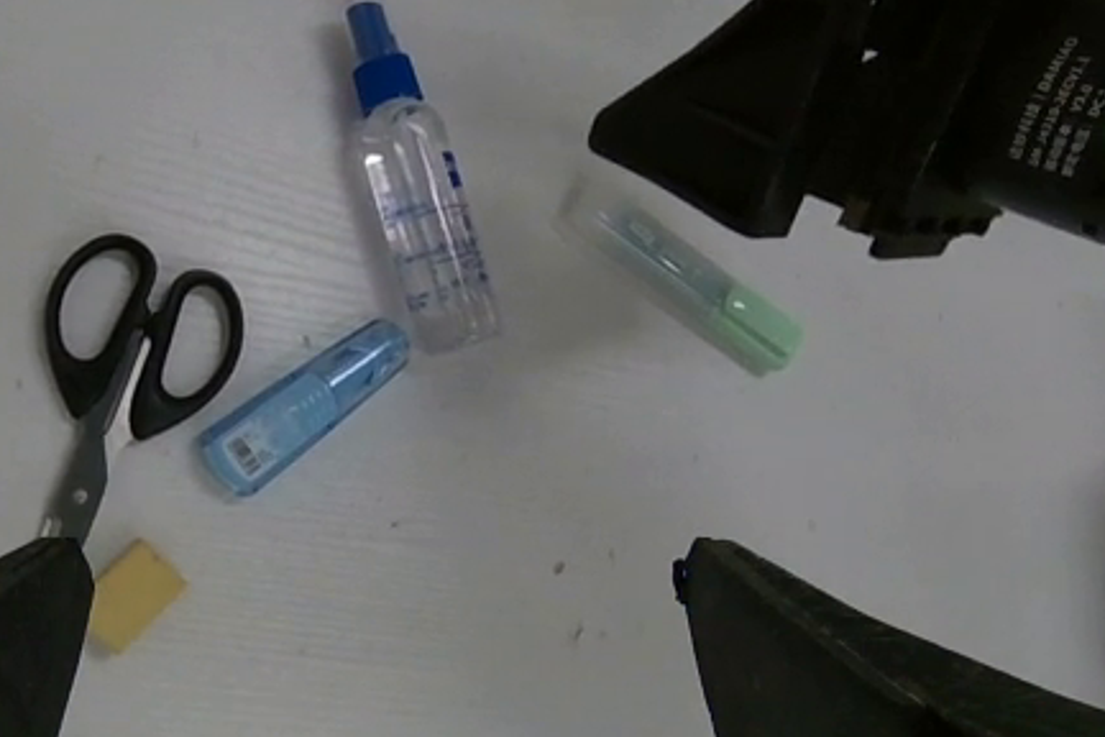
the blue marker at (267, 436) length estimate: 0.085 metres
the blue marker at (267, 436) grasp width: 0.023 metres
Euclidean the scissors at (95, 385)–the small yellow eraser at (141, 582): 0.066 metres
